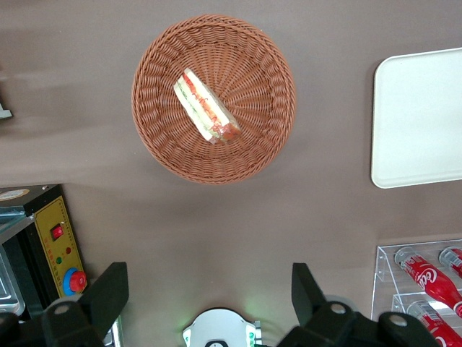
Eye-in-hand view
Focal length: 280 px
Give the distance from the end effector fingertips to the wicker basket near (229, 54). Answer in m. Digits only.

0.444

